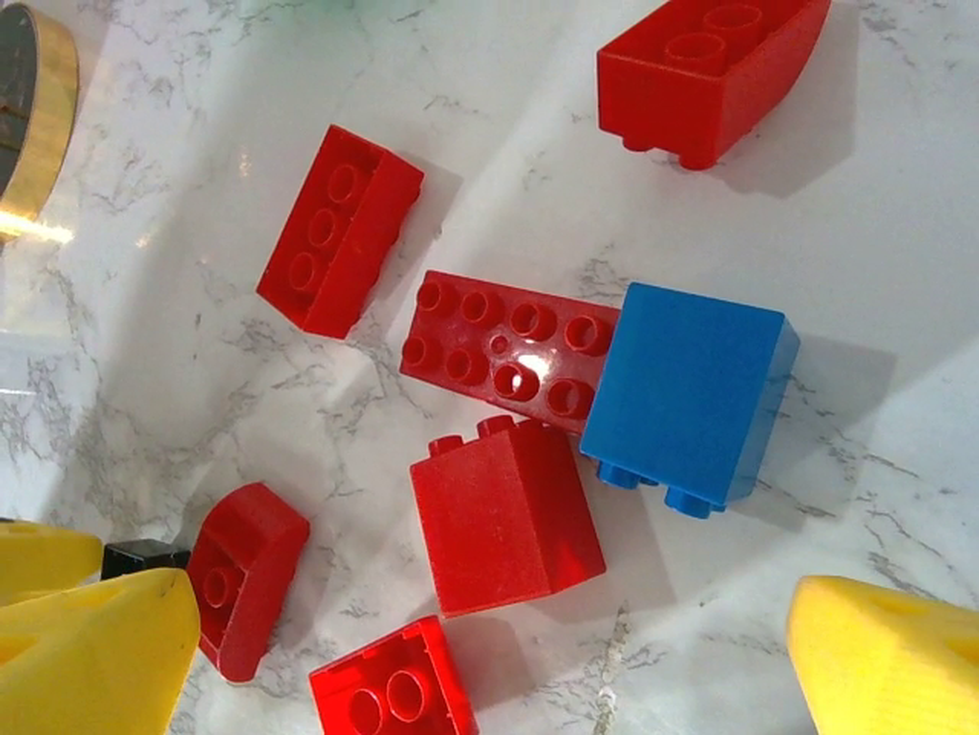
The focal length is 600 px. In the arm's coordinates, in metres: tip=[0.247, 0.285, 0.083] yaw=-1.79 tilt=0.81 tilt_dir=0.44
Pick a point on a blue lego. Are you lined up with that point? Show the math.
Blue lego: pixel (698, 366)
Going straight down, the gripper lands at: (645, 559)
Offset right in the image ≈ 0.024 m
Offset up in the image ≈ 0.041 m
Image right, in the arm's axes = (cos(yaw), sin(yaw)) = (cos(-1.79), sin(-1.79)) = (-0.217, -0.976)
Image up, in the arm's axes = (-sin(yaw), cos(yaw)) = (0.976, -0.217)
Move = offset right * image right + offset up * image up = 0.024 * (-0.217, -0.976) + 0.041 * (0.976, -0.217) = (0.035, -0.032) m
Target = tip + move = (0.247, 0.285) + (0.035, -0.032) = (0.282, 0.253) m
Length of the move = sqrt(0.035^2 + (-0.032)^2) = 0.047 m
Lined up (within 0.02 m)? 0.047 >= 0.02, so no
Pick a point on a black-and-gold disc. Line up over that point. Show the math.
Black-and-gold disc: pixel (39, 57)
Going straight down, the gripper lands at: (645, 559)
Offset right in the image ≈ -0.350 m
Offset up in the image ≈ 0.267 m
Image right, in the arm's axes = (cos(yaw), sin(yaw)) = (cos(-1.79), sin(-1.79)) = (-0.217, -0.976)
Image up, in the arm's axes = (-sin(yaw), cos(yaw)) = (0.976, -0.217)
Move = offset right * image right + offset up * image up = -0.350 * (-0.217, -0.976) + 0.267 * (0.976, -0.217) = (0.337, 0.284) m
Target = tip + move = (0.247, 0.285) + (0.337, 0.284) = (0.584, 0.569) m
Length of the move = sqrt(0.337^2 + 0.284^2) = 0.441 m
Lined up already (within 0.02 m)? 0.441 >= 0.02, so no
